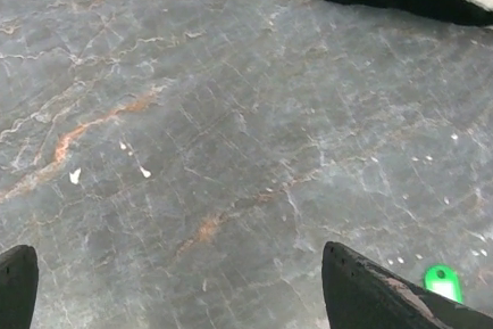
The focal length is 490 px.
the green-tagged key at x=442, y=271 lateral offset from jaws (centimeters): right 17.9
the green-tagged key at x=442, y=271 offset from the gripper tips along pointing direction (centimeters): 8.9
